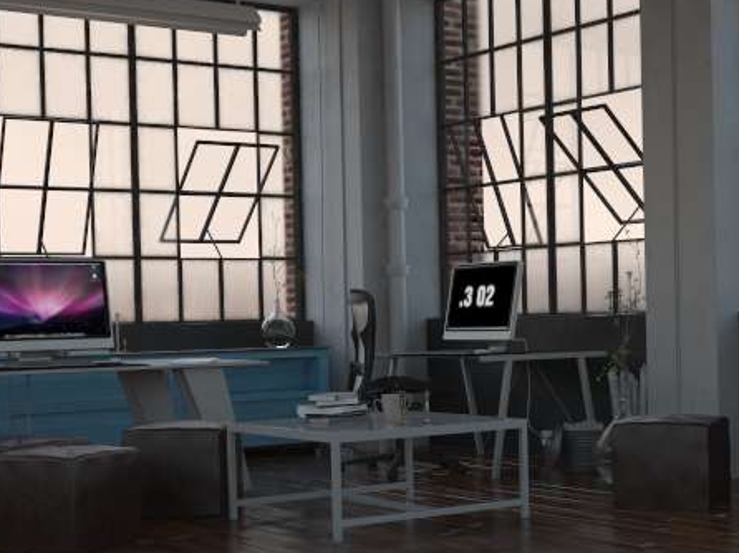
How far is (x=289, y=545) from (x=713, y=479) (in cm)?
201

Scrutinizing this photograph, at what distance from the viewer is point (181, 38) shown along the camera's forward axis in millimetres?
10421

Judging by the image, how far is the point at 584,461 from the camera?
824 centimetres

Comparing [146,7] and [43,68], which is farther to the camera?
[43,68]

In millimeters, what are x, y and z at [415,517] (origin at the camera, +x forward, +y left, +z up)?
(6203, -193, -1021)

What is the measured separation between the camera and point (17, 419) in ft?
29.4

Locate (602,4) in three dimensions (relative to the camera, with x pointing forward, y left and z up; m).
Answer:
(8.98, -1.43, 1.67)

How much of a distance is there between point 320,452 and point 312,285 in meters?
1.32

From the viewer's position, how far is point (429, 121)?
10442 millimetres

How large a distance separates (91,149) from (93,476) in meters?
4.29

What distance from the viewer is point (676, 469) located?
6614 mm

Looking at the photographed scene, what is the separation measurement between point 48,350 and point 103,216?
7.88 ft

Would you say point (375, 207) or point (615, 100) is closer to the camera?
point (375, 207)

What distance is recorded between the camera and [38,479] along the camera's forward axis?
6017 mm

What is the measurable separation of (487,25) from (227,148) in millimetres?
1960

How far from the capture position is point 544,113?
9477 millimetres

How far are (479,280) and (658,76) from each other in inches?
67.2

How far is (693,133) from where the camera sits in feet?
25.7

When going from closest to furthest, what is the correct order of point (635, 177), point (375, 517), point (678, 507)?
1. point (375, 517)
2. point (678, 507)
3. point (635, 177)

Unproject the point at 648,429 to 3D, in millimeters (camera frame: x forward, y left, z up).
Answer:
(6684, -1288, -709)

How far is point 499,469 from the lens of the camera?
26.9ft

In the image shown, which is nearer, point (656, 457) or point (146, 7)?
point (656, 457)

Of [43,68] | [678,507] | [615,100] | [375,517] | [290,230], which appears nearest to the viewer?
[375,517]
